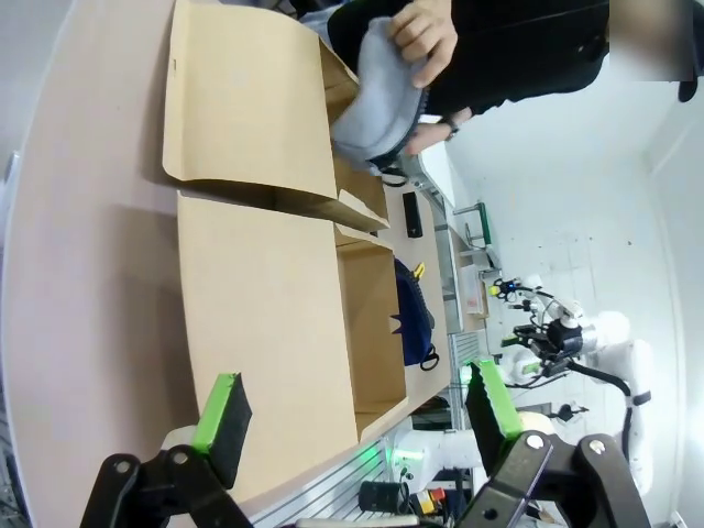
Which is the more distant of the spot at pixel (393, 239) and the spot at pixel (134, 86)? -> spot at pixel (393, 239)
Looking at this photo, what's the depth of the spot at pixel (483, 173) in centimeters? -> 366
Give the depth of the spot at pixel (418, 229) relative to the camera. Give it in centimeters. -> 101
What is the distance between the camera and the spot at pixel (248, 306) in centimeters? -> 31
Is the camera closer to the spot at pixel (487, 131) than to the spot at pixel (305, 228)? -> No
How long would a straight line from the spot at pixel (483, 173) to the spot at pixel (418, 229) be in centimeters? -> 298
